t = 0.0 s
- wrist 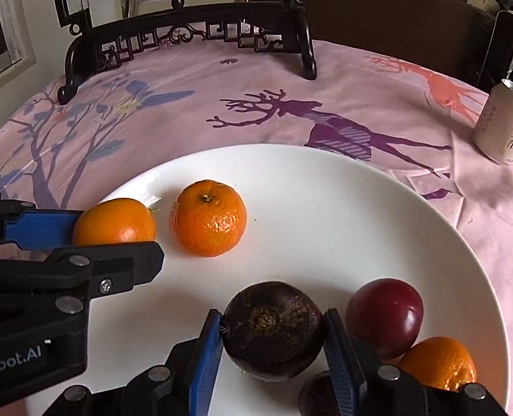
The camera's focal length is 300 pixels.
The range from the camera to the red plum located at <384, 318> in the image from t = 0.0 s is 115 mm.
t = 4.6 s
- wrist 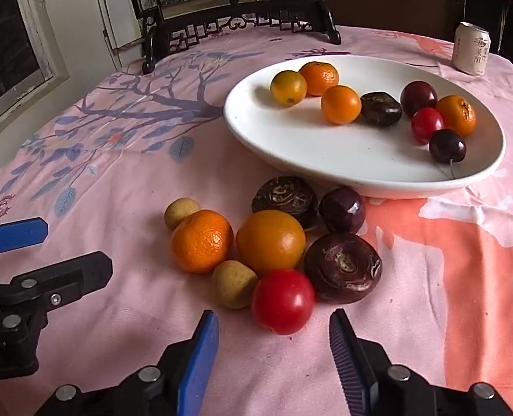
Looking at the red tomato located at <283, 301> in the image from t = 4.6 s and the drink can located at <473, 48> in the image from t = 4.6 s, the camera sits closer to the red tomato.
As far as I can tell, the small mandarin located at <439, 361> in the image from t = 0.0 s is 94 mm from the camera.
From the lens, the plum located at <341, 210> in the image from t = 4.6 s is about 162 mm away.
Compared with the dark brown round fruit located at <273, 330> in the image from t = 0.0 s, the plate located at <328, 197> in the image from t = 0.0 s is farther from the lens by 86 mm.
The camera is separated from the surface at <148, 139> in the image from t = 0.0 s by 265 mm.
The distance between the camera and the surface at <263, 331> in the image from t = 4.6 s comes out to 142 mm.
